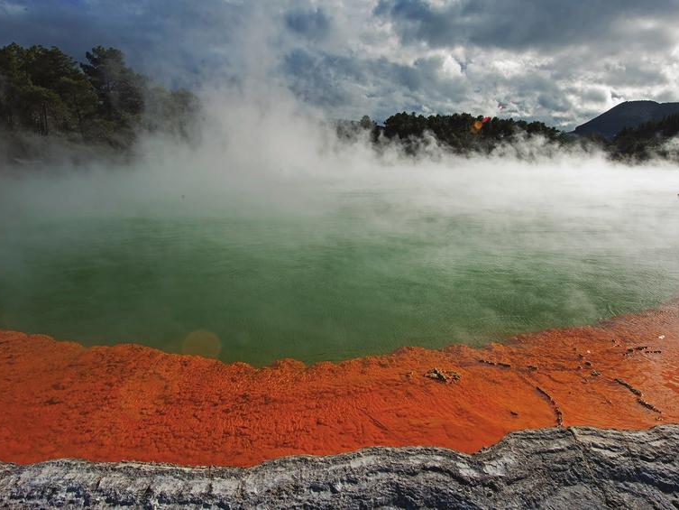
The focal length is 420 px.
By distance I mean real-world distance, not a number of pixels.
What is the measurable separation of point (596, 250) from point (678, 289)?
2302 millimetres

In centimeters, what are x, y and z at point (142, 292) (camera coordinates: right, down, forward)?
(-305, 59, 680)

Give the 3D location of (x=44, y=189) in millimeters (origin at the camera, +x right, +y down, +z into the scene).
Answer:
(-13411, -3017, 20204)

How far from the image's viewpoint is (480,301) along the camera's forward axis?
6.04m

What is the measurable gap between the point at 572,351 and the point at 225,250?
6.83m

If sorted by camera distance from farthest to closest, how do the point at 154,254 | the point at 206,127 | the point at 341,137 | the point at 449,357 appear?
the point at 341,137, the point at 206,127, the point at 154,254, the point at 449,357

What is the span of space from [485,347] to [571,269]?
356 cm

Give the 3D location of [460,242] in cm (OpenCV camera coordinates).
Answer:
(272, -28, 921)

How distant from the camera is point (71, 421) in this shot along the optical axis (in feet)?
12.4

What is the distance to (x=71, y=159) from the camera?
26.3 metres

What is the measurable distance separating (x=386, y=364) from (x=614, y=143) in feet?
210

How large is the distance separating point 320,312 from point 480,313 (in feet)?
7.22

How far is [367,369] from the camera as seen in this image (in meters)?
4.47

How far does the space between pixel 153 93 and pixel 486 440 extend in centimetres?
3825

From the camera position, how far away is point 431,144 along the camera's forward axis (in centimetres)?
4616

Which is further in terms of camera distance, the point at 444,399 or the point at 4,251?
the point at 4,251

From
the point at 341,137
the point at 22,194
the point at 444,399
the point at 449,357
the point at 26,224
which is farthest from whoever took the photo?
the point at 341,137

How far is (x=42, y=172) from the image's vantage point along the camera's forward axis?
24.6m

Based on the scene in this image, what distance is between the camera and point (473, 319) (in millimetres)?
5505

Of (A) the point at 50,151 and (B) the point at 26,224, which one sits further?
(A) the point at 50,151

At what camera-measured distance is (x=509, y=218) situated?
39.5ft

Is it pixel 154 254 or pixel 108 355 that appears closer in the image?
pixel 108 355

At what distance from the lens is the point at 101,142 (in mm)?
28251
